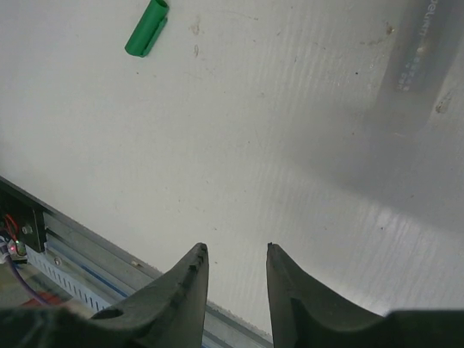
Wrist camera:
> Give me the range from the camera to the dark green pen cap. I need it in cm. Leave out the unit.
21.8
> Left or right of the claw is the dark green pen cap?
left
